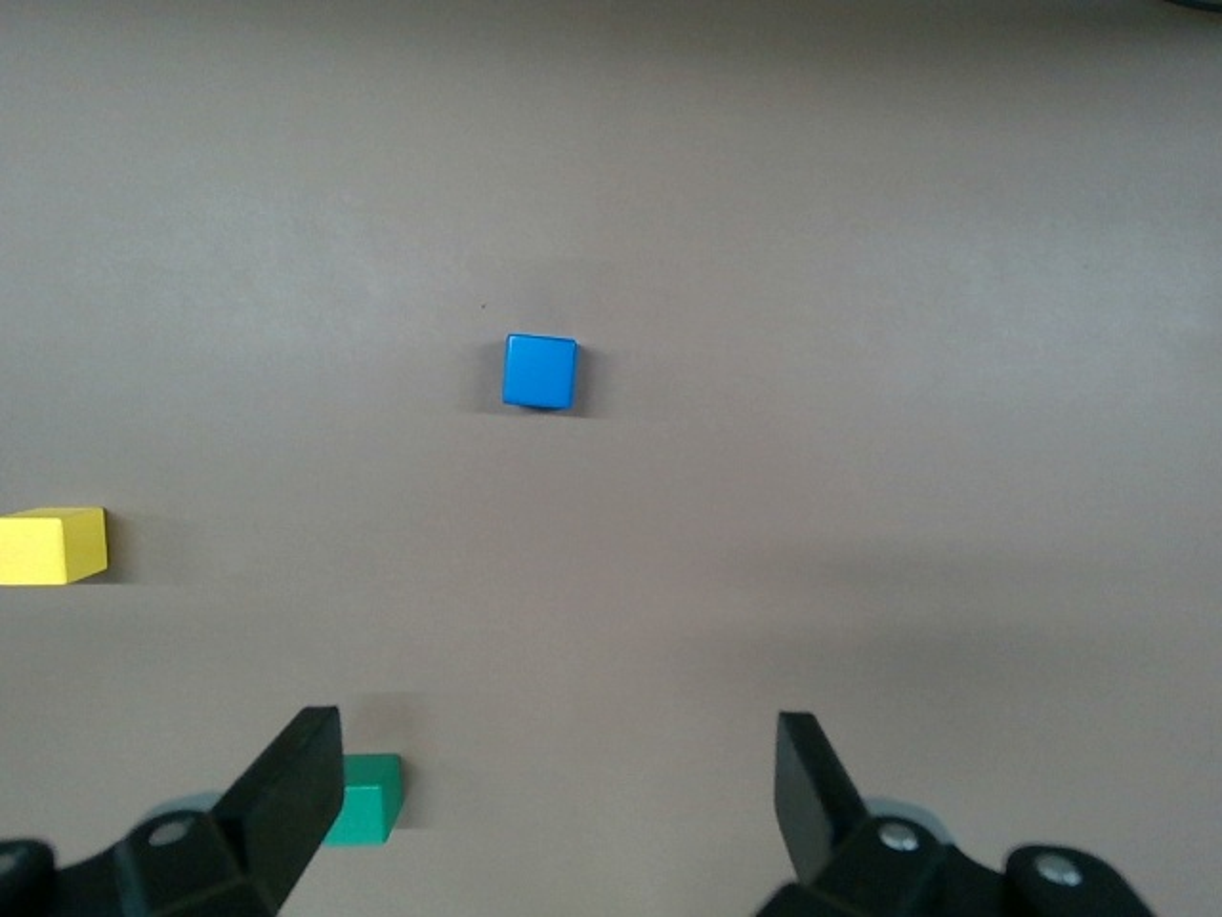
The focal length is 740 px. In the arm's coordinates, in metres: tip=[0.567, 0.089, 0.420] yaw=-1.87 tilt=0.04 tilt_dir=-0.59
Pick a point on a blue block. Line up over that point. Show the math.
Blue block: at (541, 363)
Where the gripper would land: (591, 495)
Gap right in the image ≈ -0.033 m
Gap up in the image ≈ 0.102 m
Image right, in the arm's axes = (cos(yaw), sin(yaw)) = (cos(-1.87), sin(-1.87)) = (-0.295, -0.956)
Image up, in the arm's axes = (-sin(yaw), cos(yaw)) = (0.956, -0.295)
Move = gap right × image right + gap up × image up = -0.033 × (-0.295, -0.956) + 0.102 × (0.956, -0.295) = (0.107, 0.001) m
Target = tip + move = (0.567, 0.089) + (0.107, 0.001) = (0.674, 0.090) m
Length of the move = √(0.107² + 0.001²) = 0.107 m
Lined up before moving (within 0.02 m)? 0.107 ≥ 0.02, so no
